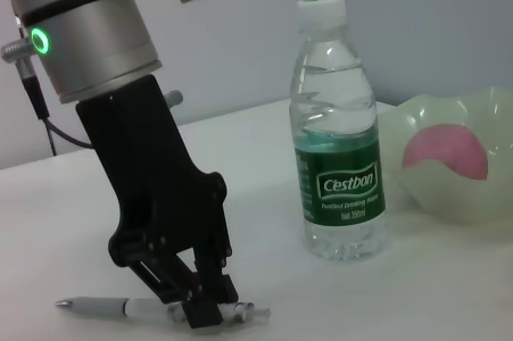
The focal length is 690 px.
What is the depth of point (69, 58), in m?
0.338
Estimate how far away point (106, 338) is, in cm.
42.8
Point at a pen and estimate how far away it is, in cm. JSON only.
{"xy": [143, 309], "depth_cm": 44.9}
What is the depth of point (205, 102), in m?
0.914
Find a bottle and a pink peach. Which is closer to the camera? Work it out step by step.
Bottle: pixel (338, 146), depth ≈ 45.1 cm
Pink peach: pixel (445, 150), depth ≈ 53.0 cm
Compare the depths: 45.1 < 53.0
Answer: bottle
